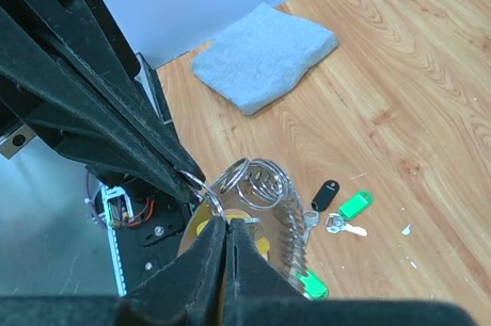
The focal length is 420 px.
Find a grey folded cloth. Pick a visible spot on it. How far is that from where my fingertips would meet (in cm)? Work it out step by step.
Where the fingertips would meet: at (227, 228), depth ≈ 14.9 cm
Grey folded cloth: at (265, 54), depth ≈ 67.4 cm
Forward = object depth - fingertip depth = 67.4 - 14.9 = 52.5 cm
Right of the fingertips ≈ 3.9 cm
Down from the fingertips ≈ -21.4 cm
Straight-line distance = √(forward² + right² + down²) = √(52.5² + 3.9² + (-21.4)²) = 56.8 cm
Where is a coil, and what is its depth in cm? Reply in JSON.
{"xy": [270, 190], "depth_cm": 19.0}
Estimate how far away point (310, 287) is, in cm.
48.9
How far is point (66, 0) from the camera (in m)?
0.15
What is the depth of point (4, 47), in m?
0.14
